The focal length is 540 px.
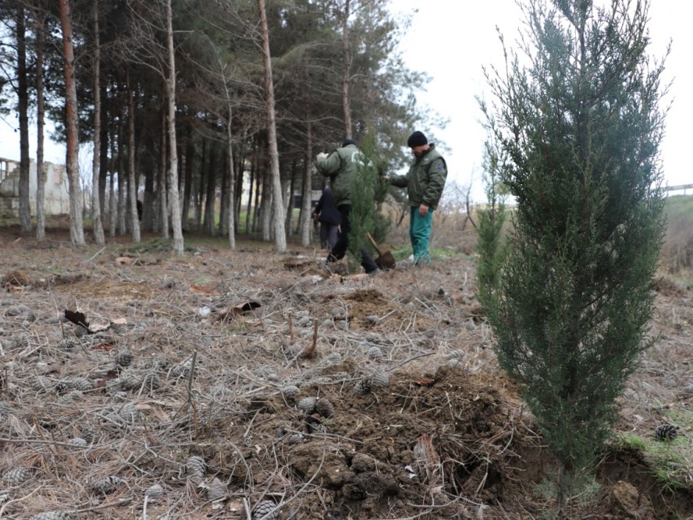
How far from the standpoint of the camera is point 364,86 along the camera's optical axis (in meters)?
20.9

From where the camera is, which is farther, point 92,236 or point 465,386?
point 92,236

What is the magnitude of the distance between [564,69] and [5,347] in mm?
4699

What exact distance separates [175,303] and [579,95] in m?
5.18

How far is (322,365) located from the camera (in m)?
4.01

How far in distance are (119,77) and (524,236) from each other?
21335mm

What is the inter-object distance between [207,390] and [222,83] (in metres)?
16.8

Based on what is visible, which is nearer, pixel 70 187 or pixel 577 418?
pixel 577 418

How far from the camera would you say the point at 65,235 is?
72.2ft

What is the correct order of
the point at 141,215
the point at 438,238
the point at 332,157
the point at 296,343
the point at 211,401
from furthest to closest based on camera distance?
the point at 141,215, the point at 438,238, the point at 332,157, the point at 296,343, the point at 211,401

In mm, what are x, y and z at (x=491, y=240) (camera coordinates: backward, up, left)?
(-7167, 265, -1933)

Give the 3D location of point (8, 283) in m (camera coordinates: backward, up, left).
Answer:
(-7.49, -0.32, 4.58)

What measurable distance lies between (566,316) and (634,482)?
1239 millimetres

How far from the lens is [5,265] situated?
985cm

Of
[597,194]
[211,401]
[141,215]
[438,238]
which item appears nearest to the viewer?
[597,194]

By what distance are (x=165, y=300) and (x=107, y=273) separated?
2.92 m

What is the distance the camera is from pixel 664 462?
117 inches

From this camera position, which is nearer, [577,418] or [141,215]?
[577,418]

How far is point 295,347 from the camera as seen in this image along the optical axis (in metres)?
4.47

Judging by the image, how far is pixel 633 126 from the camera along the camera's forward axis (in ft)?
8.29

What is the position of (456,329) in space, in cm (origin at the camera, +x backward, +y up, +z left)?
(-561, -72, -114)

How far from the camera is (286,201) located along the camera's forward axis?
32279 millimetres

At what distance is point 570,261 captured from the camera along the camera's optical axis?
2.47m
